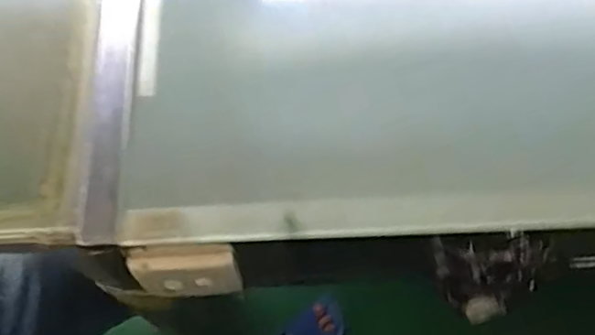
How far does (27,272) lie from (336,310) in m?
0.658

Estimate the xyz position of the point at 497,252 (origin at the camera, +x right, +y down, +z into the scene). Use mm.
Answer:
(165, 70, 483)

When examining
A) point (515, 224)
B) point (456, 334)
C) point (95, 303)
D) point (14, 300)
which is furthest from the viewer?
point (456, 334)

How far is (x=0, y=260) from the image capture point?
2.049ft

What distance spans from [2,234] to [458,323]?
82.2 cm

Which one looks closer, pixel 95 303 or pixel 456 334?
pixel 95 303

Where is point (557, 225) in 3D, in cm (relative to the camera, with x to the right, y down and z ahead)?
(20.4, 4.6, 45.9)

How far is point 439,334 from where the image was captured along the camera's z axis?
106.5cm

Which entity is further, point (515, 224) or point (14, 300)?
point (14, 300)

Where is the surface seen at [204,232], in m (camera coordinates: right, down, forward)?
(-0.073, 0.050, 0.458)

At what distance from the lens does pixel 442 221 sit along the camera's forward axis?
0.458 metres

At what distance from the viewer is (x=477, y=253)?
1.597 feet

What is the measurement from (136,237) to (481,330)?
76.7 centimetres

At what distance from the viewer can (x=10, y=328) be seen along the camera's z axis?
615 mm

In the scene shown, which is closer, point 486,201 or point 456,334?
point 486,201

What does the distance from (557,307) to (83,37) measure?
0.851 metres

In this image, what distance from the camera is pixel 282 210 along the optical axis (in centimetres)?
46.6

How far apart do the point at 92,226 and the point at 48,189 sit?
51 millimetres

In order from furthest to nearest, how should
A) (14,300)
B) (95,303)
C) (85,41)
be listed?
(95,303) → (14,300) → (85,41)

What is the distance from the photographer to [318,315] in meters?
1.143

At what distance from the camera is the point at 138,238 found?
0.453m

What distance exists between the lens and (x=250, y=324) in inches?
43.77

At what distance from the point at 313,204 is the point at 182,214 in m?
0.104
